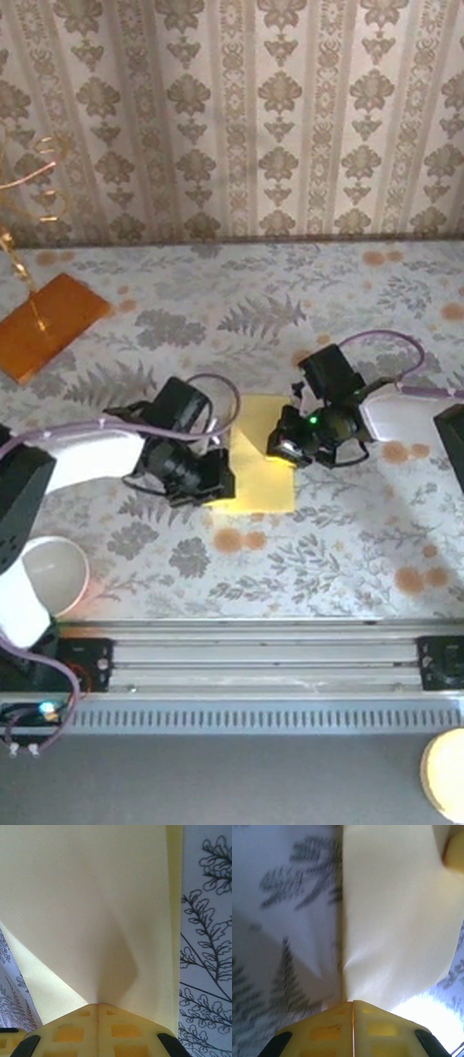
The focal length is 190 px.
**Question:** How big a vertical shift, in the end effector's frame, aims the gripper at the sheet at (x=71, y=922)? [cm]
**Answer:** Up 4.4 centimeters.

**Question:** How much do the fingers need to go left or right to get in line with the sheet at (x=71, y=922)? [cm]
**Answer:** Left 1.2 centimeters.

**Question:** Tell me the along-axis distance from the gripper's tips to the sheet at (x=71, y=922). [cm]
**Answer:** 0.9 centimeters.

